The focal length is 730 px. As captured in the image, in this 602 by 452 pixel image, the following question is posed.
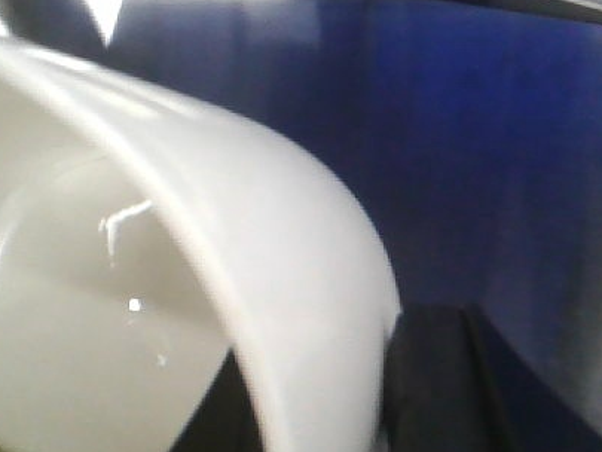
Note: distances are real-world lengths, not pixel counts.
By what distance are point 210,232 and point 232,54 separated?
15.01 inches

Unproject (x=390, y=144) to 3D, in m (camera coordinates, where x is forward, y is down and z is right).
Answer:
(0.403, -0.045, 0.049)

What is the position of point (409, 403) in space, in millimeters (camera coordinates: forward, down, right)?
(96, 23, 14)

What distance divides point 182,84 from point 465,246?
196 mm

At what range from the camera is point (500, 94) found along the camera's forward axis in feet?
1.339

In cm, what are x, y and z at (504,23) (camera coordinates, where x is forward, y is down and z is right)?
(43.0, -12.2, 12.3)

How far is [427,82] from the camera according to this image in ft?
1.373

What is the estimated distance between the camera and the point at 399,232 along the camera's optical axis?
1.237ft

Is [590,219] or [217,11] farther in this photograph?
[217,11]

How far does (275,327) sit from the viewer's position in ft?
0.277

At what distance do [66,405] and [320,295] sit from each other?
104 mm

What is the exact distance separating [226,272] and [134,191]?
0.356 feet

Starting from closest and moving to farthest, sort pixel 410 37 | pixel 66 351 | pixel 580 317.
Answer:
pixel 66 351
pixel 580 317
pixel 410 37

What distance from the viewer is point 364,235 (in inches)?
5.21

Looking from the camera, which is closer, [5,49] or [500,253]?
[5,49]

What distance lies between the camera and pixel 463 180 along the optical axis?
38.5cm

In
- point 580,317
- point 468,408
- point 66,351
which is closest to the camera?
point 468,408

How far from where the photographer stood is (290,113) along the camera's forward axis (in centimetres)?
42.3

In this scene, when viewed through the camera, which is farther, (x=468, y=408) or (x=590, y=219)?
(x=590, y=219)

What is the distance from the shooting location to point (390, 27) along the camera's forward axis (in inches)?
17.30

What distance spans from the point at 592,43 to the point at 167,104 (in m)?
0.368

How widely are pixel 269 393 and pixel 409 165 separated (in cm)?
32.5

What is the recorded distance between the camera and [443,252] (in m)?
0.368
